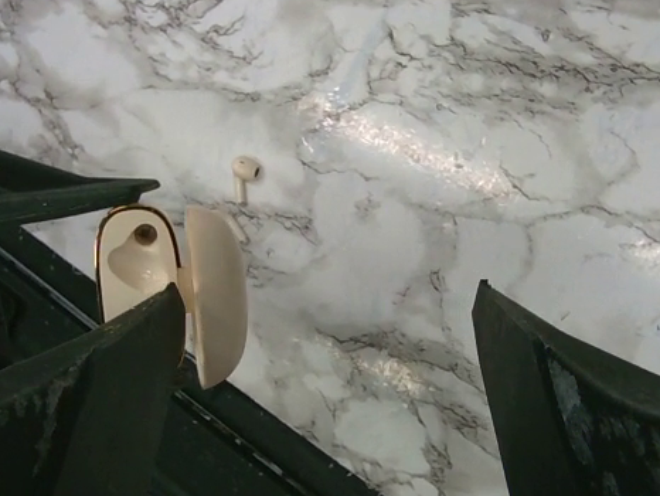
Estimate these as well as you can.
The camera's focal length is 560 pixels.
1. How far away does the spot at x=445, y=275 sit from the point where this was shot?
It's 31.6 centimeters away.
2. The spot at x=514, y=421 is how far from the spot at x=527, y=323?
I get 2.0 centimeters.
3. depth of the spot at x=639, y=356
I'd estimate 27.6 centimeters.
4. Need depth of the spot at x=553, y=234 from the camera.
Roughly 29.6 centimeters from the viewpoint.
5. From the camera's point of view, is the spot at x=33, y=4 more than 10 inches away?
yes
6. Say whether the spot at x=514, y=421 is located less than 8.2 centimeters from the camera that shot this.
no
